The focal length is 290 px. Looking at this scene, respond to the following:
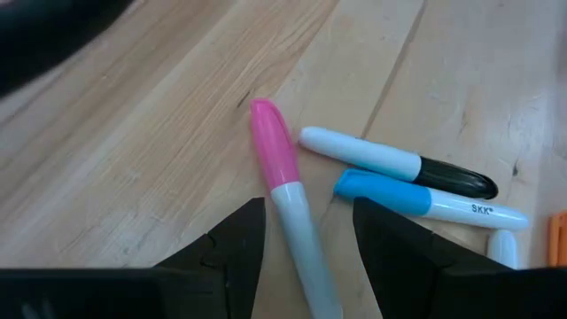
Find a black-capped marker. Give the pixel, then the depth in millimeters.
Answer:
(399, 164), 106 millimeters

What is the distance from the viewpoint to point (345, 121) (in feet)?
0.39

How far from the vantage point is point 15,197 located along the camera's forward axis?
88 millimetres

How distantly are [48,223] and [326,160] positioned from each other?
9.4cm

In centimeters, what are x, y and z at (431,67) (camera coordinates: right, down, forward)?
(7.0, -4.5, 13.7)

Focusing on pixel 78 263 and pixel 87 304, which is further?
pixel 78 263

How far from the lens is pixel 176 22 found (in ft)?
0.40

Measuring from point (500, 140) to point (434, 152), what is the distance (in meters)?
0.04

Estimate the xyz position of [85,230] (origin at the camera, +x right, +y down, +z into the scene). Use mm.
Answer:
(-62, 21, 88)

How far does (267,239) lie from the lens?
0.10m

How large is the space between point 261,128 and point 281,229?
0.04 metres

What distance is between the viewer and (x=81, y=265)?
0.09 metres

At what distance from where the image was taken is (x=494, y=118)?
0.435 ft

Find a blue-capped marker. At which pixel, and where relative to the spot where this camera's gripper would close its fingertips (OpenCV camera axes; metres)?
(425, 199), offset (0.040, -0.006, -0.007)

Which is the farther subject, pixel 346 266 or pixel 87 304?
pixel 346 266

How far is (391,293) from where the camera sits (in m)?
0.08

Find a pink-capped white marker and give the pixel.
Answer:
(282, 190)

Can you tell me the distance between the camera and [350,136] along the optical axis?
4.56 inches

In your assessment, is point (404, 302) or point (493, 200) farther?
point (493, 200)

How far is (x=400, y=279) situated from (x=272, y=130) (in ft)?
0.20
